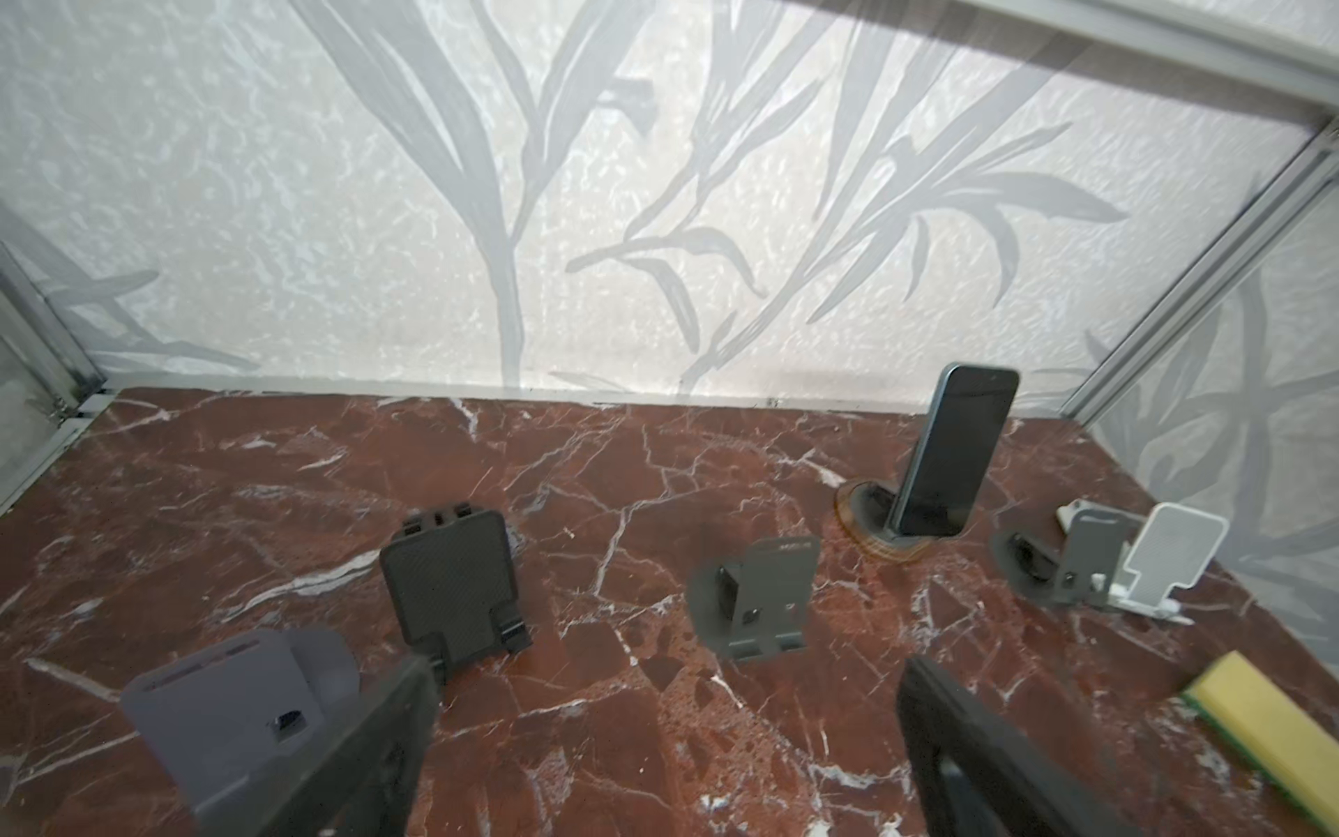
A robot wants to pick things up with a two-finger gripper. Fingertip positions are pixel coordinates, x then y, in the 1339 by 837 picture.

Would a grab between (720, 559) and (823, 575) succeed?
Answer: Yes

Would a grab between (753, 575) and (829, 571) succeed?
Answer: No

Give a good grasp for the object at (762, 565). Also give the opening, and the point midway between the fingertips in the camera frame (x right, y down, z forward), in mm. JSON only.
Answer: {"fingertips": [[736, 540], [817, 615]], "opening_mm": 70, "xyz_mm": [75, 104, 328]}

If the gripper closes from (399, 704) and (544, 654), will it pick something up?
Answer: No

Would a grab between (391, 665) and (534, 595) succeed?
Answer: No

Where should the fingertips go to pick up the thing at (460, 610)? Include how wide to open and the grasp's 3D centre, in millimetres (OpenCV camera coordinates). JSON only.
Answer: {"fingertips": [[369, 594], [524, 541]], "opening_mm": 90, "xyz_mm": [-134, 87, 293]}

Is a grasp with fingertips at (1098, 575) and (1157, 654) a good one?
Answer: No

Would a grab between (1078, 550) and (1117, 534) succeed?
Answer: No

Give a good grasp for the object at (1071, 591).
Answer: [[1069, 511], [1128, 578]]

